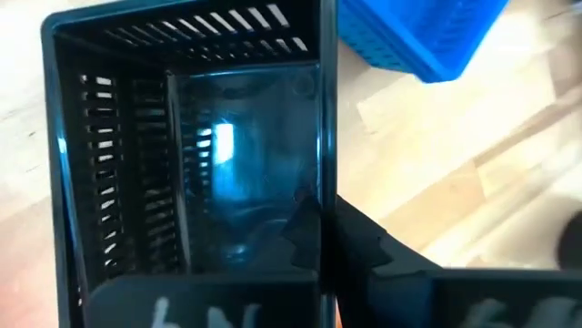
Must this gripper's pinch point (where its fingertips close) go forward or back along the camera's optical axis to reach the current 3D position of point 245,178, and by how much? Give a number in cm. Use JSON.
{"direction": "forward", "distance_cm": 3.9}

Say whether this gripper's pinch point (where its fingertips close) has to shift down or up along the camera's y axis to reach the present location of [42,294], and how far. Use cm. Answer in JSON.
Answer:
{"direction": "down", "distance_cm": 6.0}

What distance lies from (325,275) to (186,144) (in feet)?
0.34

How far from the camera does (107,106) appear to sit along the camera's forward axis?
0.404 feet

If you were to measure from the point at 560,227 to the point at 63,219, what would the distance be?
1.424 ft

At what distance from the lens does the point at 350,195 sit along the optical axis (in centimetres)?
22.7

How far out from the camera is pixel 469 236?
0.28m

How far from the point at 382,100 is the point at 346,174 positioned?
2.43 inches

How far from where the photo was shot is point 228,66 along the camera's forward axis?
5.47 inches

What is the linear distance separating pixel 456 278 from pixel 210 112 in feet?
0.43

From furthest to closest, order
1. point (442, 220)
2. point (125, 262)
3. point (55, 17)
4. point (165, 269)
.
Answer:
point (442, 220) > point (165, 269) > point (125, 262) > point (55, 17)

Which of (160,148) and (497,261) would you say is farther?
(497,261)

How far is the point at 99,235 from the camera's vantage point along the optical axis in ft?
0.39

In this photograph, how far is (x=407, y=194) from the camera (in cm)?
24.4

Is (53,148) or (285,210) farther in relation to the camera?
(285,210)

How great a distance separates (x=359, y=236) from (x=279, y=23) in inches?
2.98

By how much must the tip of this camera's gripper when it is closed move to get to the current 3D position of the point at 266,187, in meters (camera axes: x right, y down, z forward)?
(-0.021, -0.007, 0.036)

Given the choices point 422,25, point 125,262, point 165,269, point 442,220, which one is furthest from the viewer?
point 442,220

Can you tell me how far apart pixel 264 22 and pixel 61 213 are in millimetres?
101

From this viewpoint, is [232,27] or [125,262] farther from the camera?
[125,262]

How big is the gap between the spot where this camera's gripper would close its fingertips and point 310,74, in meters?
0.06

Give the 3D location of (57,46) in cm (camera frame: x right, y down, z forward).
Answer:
(-8.2, -4.2, 10.3)

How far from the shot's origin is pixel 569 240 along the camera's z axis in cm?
29.6

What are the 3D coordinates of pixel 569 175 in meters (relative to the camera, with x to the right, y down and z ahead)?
(0.294, 0.012, 0.305)

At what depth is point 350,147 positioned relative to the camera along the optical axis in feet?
0.72

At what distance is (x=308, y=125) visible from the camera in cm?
13.2

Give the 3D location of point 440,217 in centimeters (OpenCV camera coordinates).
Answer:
(13.5, 4.7, 25.9)
